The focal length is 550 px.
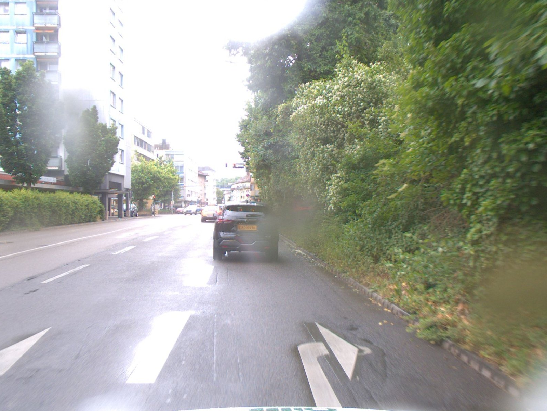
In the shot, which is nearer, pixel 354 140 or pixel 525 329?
pixel 525 329

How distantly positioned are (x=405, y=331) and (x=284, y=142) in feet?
60.8

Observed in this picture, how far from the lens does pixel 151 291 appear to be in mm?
9732

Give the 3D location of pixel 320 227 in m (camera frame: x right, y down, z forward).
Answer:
(1.61, 0.72, 18.83)

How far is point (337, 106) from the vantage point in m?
16.1

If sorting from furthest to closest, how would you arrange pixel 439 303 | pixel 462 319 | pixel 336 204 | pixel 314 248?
pixel 314 248, pixel 336 204, pixel 439 303, pixel 462 319

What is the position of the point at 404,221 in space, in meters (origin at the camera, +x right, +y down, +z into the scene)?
(2.59, 0.30, 10.95)

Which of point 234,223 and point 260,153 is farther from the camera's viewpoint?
point 260,153

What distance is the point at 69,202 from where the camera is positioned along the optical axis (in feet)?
138

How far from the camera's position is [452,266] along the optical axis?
23.3ft

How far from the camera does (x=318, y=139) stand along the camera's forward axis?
1581 centimetres

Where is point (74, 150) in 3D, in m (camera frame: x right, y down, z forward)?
(-18.29, -4.76, 50.28)

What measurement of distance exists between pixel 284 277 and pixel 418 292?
4.76 m

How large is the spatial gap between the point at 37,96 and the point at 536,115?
38.8 metres

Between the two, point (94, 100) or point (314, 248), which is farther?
point (94, 100)

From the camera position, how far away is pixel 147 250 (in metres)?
18.4

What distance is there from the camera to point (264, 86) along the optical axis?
2156cm

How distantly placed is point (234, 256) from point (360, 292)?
5.07 metres

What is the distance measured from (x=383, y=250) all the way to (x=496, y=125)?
5.52m

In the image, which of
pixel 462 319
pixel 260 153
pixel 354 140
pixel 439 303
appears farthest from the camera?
pixel 260 153

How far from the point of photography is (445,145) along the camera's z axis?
6963 millimetres

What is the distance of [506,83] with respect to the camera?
4.67m

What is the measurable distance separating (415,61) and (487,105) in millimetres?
1339
